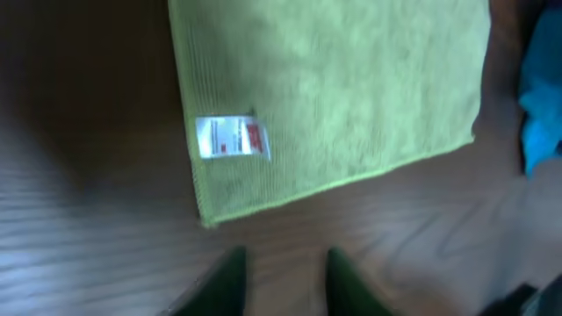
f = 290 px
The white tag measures two centimetres across.
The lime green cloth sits twenty centimetres from the camera.
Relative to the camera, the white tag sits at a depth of fifteen centimetres.
